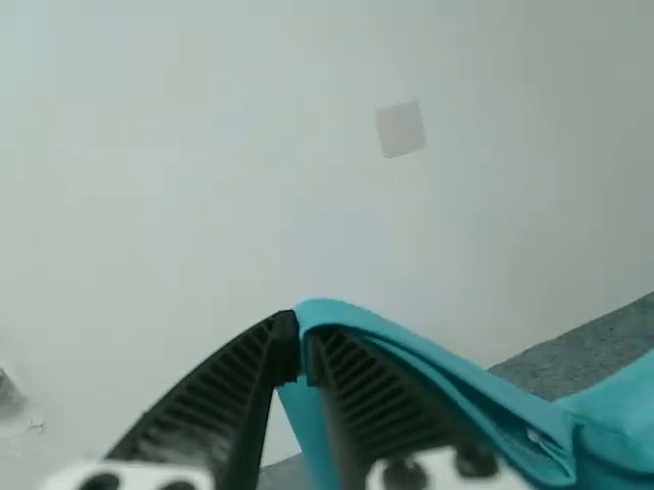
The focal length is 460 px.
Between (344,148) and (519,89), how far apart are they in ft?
0.76

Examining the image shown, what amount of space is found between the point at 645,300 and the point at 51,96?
2.700 feet

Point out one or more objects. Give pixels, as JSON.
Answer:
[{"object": "teal shirt", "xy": [410, 357]}]

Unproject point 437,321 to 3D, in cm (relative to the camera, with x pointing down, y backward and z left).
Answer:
(10.3, -63.7, -15.5)

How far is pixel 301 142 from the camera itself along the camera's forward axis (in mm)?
536

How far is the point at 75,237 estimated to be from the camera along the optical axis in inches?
20.23

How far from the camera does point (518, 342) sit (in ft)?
2.20

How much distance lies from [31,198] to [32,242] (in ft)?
0.16

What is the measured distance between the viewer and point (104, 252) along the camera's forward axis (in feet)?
1.72

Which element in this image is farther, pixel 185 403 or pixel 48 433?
pixel 48 433

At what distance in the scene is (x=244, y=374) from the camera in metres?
0.10

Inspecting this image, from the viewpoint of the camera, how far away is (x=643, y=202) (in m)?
0.65

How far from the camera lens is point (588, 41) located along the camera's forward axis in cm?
57.5

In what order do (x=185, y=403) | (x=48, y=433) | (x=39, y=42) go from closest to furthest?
1. (x=185, y=403)
2. (x=39, y=42)
3. (x=48, y=433)

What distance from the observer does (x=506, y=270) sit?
0.64 m

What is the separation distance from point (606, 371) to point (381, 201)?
0.36 metres

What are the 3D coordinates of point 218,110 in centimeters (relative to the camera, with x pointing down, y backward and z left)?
(-15.0, -51.0, 11.8)

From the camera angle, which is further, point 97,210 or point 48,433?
point 48,433
